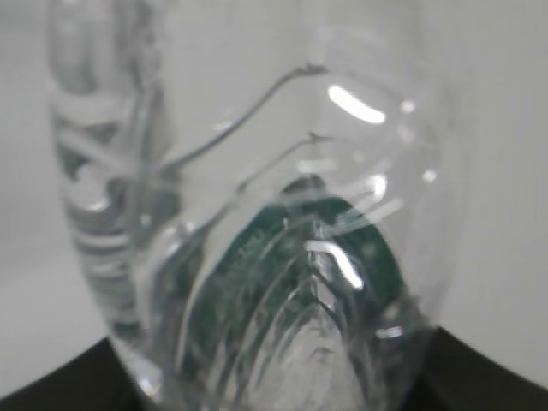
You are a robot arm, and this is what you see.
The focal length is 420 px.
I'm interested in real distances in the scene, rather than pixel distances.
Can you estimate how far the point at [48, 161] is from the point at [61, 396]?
19.7 cm.
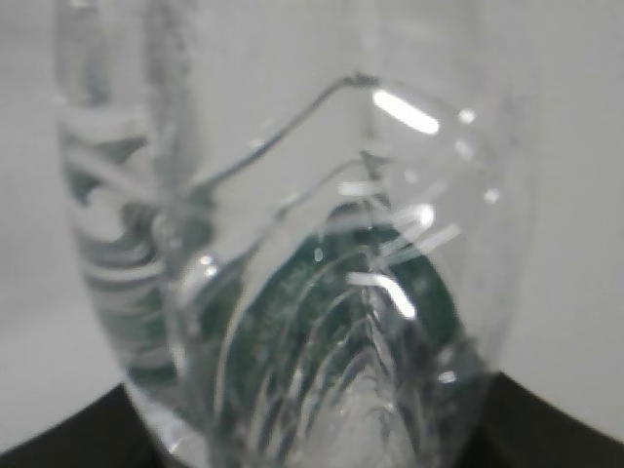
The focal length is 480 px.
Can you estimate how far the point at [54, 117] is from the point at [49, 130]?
0.6 cm.
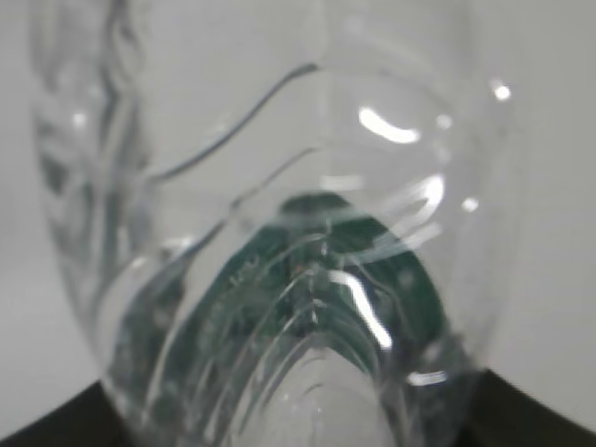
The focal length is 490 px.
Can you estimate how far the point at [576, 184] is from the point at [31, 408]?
34.3 cm.
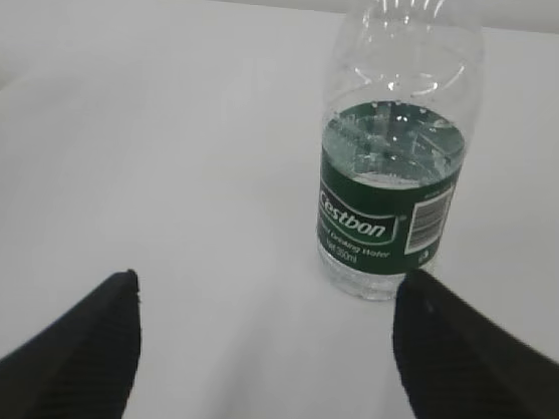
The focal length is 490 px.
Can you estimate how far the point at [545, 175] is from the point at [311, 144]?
14.6 cm.
